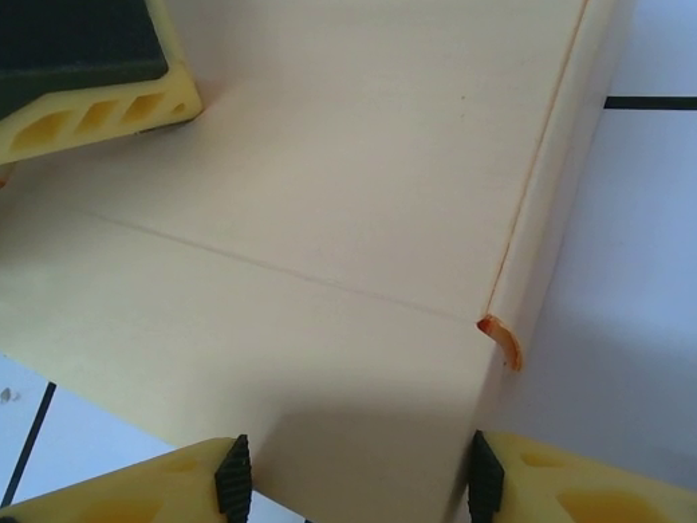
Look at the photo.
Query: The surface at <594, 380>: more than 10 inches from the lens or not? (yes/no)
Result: No.
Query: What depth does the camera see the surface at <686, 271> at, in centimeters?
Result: About 12.0 centimeters.
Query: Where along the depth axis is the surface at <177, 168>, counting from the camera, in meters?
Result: About 0.128 meters.
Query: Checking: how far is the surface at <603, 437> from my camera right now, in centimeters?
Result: About 11.4 centimeters.
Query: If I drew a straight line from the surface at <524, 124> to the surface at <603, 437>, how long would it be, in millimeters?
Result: About 69 millimeters.
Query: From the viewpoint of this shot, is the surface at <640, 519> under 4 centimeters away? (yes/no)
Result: No.
